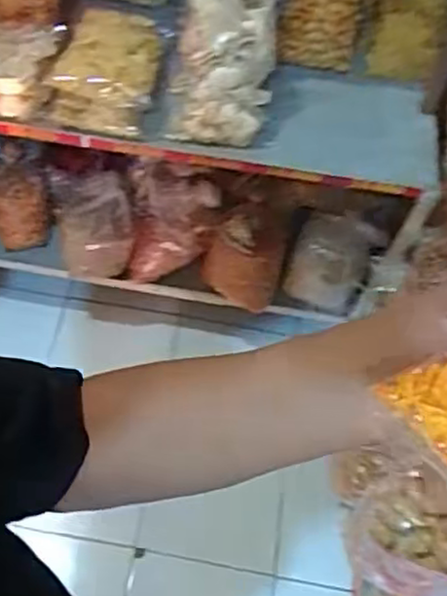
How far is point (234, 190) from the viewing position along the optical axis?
1.46m

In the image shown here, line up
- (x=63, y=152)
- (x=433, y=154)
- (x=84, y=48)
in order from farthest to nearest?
(x=63, y=152)
(x=433, y=154)
(x=84, y=48)

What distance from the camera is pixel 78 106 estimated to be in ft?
3.87

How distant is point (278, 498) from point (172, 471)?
3.634ft

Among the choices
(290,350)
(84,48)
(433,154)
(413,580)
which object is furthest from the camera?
(433,154)

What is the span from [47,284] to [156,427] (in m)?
1.30

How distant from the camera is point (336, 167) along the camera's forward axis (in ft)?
4.47

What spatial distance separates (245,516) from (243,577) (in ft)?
0.40

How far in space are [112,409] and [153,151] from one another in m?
0.90

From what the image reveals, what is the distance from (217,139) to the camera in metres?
1.25

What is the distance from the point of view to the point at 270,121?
1.24 meters

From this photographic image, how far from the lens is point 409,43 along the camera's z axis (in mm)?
1319

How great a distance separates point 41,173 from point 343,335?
127.8cm

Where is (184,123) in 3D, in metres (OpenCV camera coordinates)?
(-0.071, -0.305, 1.232)

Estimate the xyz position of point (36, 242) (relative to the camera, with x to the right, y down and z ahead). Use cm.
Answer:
(-42.9, -12.6, 156.1)

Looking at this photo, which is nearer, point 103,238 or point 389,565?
point 389,565

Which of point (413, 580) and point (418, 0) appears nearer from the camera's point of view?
point (413, 580)

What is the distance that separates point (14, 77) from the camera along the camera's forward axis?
46.18 inches

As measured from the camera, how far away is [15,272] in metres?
1.59

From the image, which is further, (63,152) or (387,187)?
(63,152)

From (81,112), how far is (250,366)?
93.3cm

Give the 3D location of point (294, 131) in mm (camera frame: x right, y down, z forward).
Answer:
(130, -311, 1344)

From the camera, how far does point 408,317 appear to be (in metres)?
0.31
